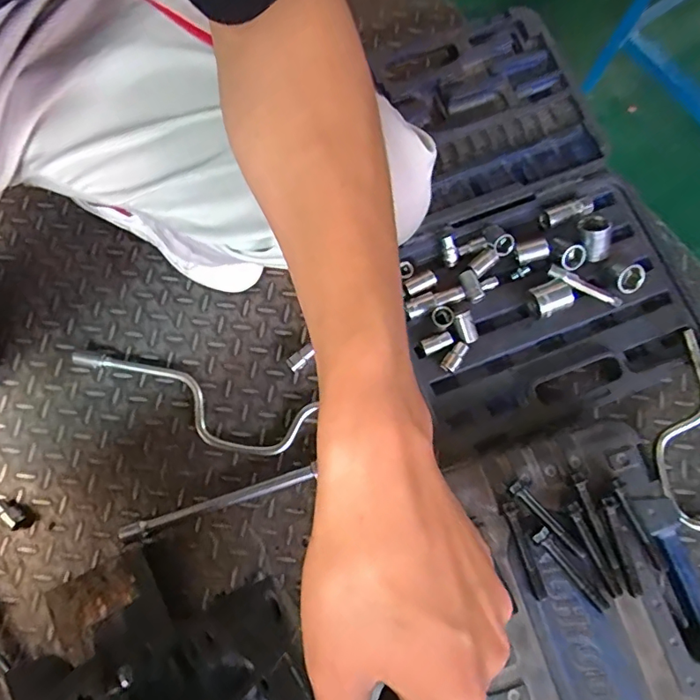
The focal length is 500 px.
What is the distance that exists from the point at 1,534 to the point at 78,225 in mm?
407

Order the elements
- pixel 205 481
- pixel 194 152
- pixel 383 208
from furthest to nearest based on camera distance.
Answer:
1. pixel 205 481
2. pixel 194 152
3. pixel 383 208

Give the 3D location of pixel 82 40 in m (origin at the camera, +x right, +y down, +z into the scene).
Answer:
(-0.189, -0.218, 0.356)

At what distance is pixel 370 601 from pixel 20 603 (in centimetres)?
59.6

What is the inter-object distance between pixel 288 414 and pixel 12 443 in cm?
34.3

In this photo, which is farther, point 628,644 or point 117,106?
point 628,644

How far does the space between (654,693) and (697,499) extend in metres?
0.232

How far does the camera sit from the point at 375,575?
18.1 cm

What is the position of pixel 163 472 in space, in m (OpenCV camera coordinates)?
(-0.230, 0.150, 0.622)

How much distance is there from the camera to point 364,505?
18.5 centimetres

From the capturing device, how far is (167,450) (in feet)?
2.061

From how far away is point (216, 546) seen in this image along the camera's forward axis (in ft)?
1.977

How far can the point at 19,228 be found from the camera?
69.3cm

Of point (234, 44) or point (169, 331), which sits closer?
point (234, 44)

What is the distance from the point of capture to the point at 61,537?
604 millimetres

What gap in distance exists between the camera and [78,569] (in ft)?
1.951

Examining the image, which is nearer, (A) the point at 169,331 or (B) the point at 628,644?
(B) the point at 628,644

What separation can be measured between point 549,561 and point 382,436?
1.418 ft

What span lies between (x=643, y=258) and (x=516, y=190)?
0.184m

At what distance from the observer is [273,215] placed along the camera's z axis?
0.830ft

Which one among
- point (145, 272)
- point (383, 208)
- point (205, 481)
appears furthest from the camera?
point (145, 272)

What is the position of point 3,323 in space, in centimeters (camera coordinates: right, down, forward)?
(-45.2, -3.5, 66.0)

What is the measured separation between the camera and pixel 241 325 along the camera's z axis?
67.1 cm
